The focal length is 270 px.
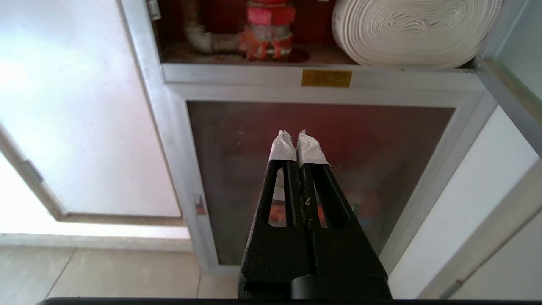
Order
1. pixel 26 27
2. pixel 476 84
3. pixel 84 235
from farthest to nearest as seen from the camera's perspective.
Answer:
pixel 84 235 → pixel 26 27 → pixel 476 84

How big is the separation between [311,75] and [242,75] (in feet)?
0.41

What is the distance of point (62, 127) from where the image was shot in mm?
871

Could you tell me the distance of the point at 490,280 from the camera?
22.74 inches

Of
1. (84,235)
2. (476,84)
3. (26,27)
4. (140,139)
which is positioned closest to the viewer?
(476,84)

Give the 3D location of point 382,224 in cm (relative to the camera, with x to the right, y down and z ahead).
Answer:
(32.3, 21.0, 80.8)

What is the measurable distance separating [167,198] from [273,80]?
0.78m

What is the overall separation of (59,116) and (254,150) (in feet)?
2.18

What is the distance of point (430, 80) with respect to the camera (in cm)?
49.9

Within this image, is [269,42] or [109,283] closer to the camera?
[269,42]

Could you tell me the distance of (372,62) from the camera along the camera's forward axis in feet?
1.69

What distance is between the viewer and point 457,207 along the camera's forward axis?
63.8cm

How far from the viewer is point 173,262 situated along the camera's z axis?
4.043ft

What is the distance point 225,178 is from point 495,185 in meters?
0.58

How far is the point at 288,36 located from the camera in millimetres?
523

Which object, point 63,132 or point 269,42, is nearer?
point 269,42

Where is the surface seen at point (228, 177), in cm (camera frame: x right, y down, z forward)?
(-11.5, 6.1, 69.4)

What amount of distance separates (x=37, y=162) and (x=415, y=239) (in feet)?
4.31

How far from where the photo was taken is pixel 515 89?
400mm

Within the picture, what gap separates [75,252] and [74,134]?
2.224 ft

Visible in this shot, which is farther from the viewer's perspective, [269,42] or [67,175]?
[67,175]

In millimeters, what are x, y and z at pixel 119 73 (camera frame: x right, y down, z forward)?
(-422, -218, 747)

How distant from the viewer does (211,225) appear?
0.83m
